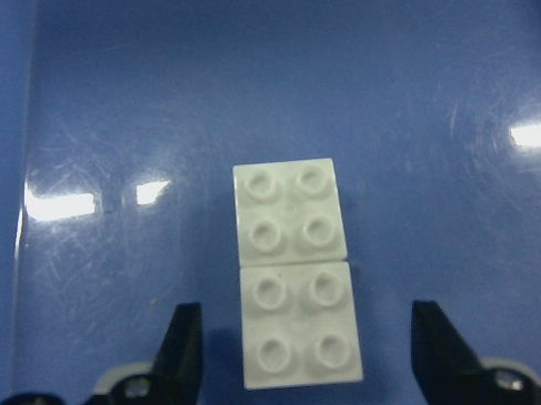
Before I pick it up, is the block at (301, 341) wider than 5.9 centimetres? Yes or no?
No.
